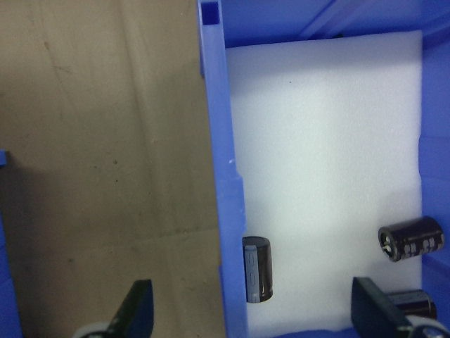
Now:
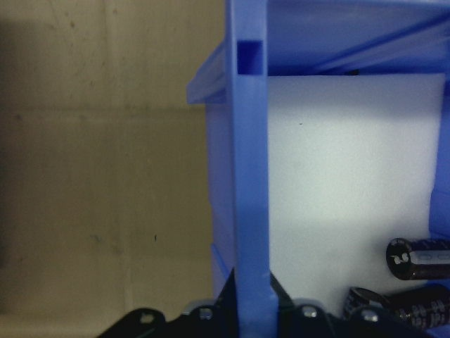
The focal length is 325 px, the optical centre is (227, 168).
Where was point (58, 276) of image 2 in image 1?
out of view
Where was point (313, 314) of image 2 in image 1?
on the gripper
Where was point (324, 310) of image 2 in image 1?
on the gripper
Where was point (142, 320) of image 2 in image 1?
on the gripper
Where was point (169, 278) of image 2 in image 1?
out of view
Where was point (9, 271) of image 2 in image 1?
out of view
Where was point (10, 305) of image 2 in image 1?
out of view
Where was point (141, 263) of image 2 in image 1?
out of view
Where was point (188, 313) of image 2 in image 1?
on the gripper
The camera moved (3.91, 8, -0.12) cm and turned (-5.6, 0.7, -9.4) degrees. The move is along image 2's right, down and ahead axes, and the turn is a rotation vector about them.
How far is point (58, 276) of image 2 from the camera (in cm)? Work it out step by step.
Match in image 1: out of view, so can't triangulate
Depth by eye ≈ 34.5 cm
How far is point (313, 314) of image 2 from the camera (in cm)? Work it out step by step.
Match in image 1: it moves with the camera, so can't triangulate
Depth by eye ≈ 11.6 cm
